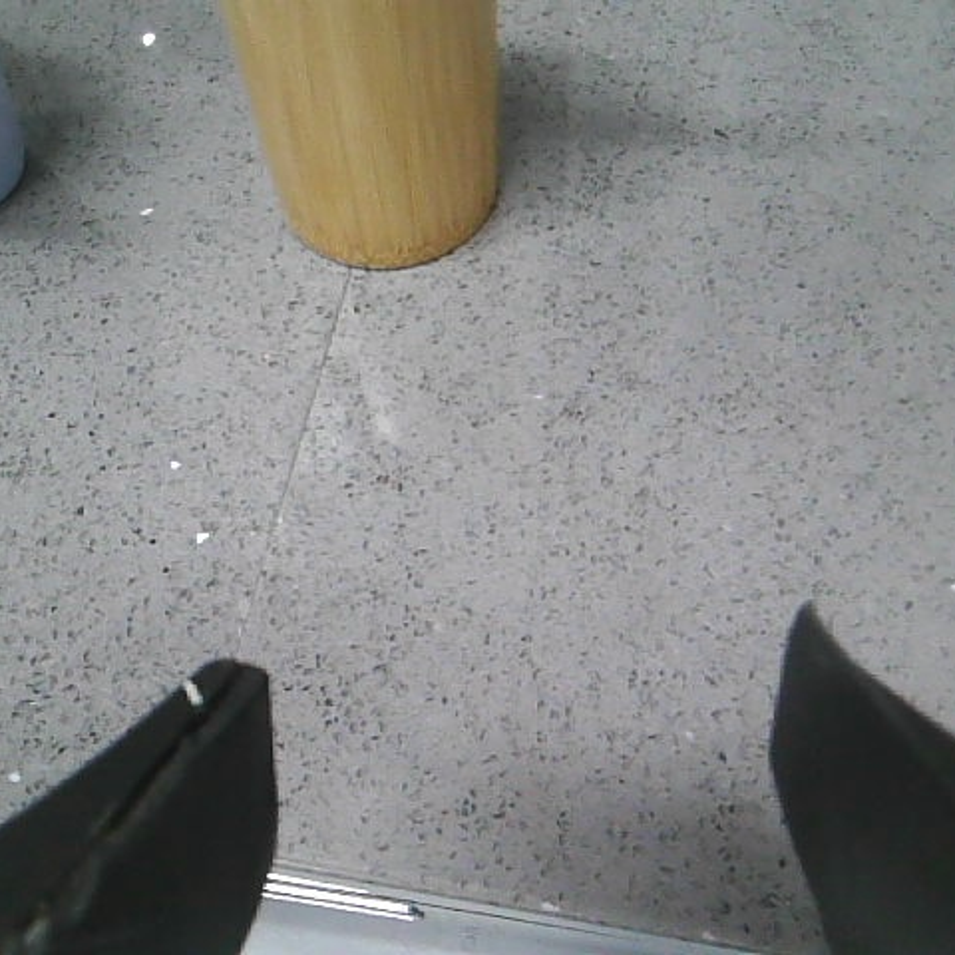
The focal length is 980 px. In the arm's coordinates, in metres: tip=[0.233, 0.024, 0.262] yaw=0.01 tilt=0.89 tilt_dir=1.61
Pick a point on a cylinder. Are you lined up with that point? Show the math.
Cylinder: pixel (375, 122)
Where the gripper would land if lowered vertically: (546, 888)
Offset right in the image ≈ -0.042 m
Offset up in the image ≈ 0.195 m
Image right, in the arm's axes = (cos(yaw), sin(yaw)) = (cos(0.01), sin(0.01)) = (1.000, 0.010)
Image up, in the arm's axes = (-sin(yaw), cos(yaw)) = (-0.010, 1.000)
Move = offset right * image right + offset up * image up = -0.042 * (1.000, 0.010) + 0.195 * (-0.010, 1.000) = (-0.044, 0.195) m
Goal = tip + move = (0.233, 0.024) + (-0.044, 0.195) = (0.189, 0.219) m
Length of the move = sqrt((-0.044)^2 + 0.195^2) = 0.200 m
Lined up (within 0.02 m)? 0.200 >= 0.02, so no
